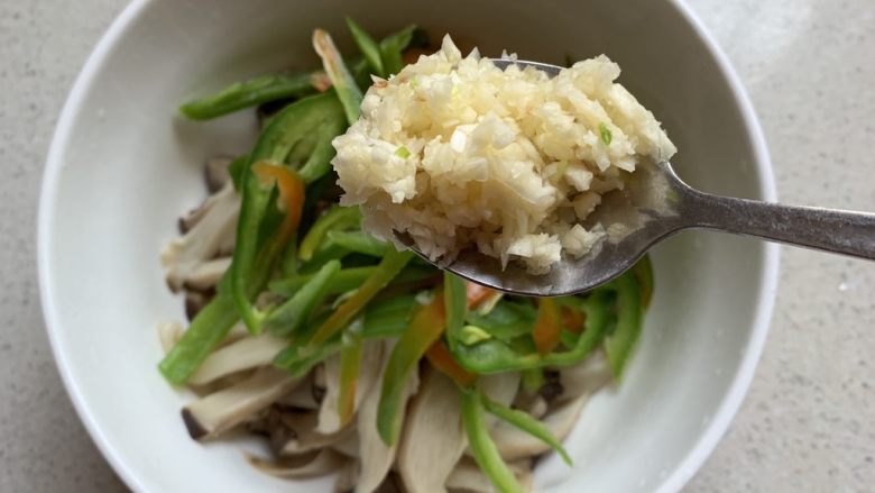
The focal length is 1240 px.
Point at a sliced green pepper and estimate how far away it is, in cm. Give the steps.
Pixel: (260, 194)
Endpoints: (238, 309), (314, 96)
Span in pixels = sqrt((314 - 238)^2 + (309 - 96)^2) = 226 px
Physical span ≈ 5.6 cm
Distance = focal length * physical span / span in pixels = 1240 * 5.6 / 226 = 30.7 cm
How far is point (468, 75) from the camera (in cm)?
24.2
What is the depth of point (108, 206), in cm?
30.0
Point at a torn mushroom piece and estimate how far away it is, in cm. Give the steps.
Pixel: (236, 403)
Endpoints: (186, 427), (300, 379)
Span in pixels = sqrt((300 - 186)^2 + (427 - 379)^2) = 124 px
Physical span ≈ 3.0 cm
Distance = focal length * physical span / span in pixels = 1240 * 3.0 / 124 = 30.0 cm
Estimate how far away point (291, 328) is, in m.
0.299
